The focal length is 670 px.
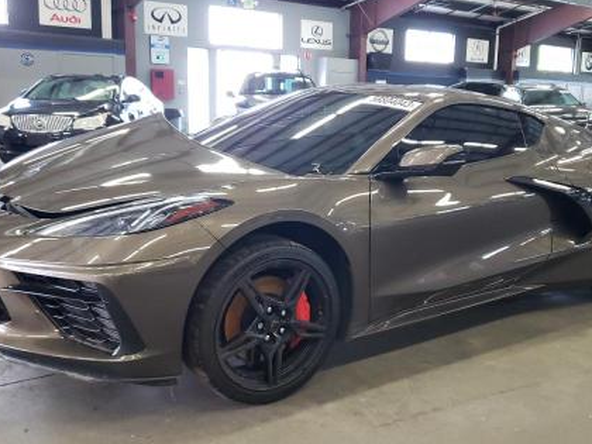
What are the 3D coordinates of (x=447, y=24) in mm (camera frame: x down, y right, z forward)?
(-6784, 5230, 23141)

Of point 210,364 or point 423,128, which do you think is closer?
point 210,364

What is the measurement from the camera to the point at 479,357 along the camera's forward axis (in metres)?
2.89

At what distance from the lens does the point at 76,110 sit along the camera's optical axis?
8.13m

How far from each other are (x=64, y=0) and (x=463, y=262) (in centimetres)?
1576

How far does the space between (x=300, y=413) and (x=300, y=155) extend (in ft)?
3.26

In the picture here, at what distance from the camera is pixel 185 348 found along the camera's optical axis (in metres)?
2.22

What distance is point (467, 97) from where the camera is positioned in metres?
3.05

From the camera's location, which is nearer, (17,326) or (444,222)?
(17,326)

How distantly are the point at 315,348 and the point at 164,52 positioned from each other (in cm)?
1632

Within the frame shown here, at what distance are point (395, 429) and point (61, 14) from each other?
16.2 metres

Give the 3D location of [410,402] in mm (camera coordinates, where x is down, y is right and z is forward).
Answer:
(672, 428, 2445)

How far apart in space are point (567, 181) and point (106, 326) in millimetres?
2258

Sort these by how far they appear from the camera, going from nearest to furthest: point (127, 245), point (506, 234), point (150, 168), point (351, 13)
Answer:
point (127, 245) → point (150, 168) → point (506, 234) → point (351, 13)

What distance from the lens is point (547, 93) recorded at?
49.0 feet

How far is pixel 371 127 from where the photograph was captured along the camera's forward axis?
109 inches

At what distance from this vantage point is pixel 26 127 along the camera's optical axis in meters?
7.89

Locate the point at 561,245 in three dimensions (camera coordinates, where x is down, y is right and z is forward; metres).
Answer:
(0.12, 1.29, 3.20)

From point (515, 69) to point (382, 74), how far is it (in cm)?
585

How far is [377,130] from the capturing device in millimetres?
2753

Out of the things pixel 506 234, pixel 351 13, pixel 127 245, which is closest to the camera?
pixel 127 245

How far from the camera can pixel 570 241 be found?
323 cm

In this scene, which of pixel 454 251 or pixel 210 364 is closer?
pixel 210 364
